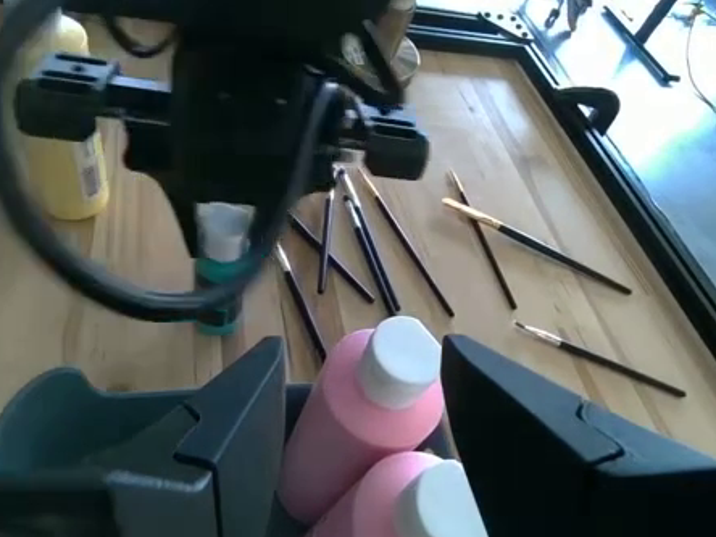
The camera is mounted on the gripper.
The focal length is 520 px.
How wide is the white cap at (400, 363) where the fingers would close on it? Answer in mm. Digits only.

31

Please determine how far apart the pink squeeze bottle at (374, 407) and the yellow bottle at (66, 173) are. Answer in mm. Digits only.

274

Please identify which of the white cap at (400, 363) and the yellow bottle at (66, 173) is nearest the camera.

white cap

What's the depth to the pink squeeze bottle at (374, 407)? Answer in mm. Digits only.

188

